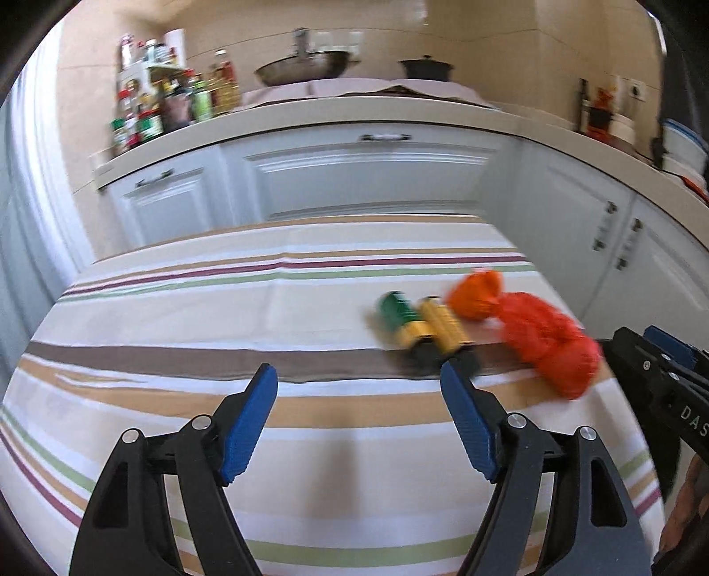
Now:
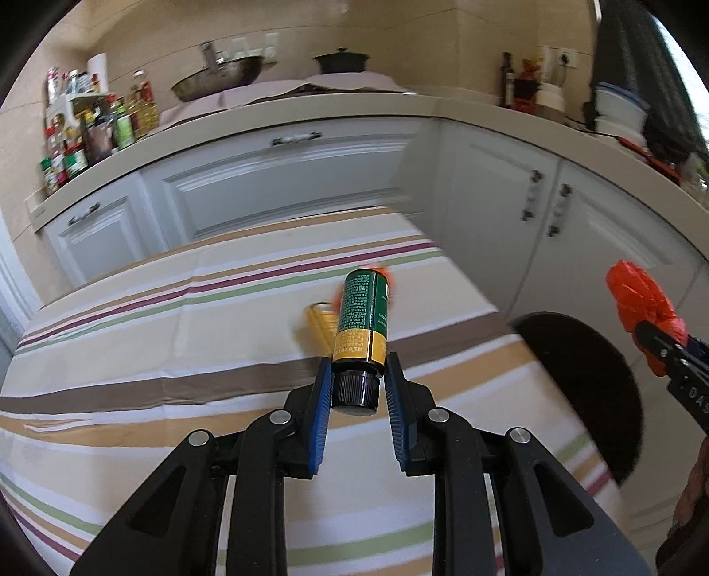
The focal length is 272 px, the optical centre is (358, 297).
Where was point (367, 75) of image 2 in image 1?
[452, 86]
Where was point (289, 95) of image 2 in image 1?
[380, 93]
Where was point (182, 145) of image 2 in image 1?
[269, 126]
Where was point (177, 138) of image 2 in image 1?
[264, 118]
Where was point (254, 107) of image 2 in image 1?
[345, 99]
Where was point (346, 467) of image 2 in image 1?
[452, 460]
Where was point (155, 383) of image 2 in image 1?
[239, 355]
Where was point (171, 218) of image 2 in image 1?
[248, 197]
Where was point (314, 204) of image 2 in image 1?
[394, 205]
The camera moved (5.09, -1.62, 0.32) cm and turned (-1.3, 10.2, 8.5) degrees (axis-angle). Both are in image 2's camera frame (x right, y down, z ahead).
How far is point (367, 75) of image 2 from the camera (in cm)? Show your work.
Same point in image 1: (452, 86)
Lens distortion: too large to triangulate
Estimated depth ≈ 61.7 cm
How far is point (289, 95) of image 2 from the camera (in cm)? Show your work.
Same point in image 1: (380, 93)
Lens distortion: too large to triangulate
Estimated depth ≈ 49.6 cm
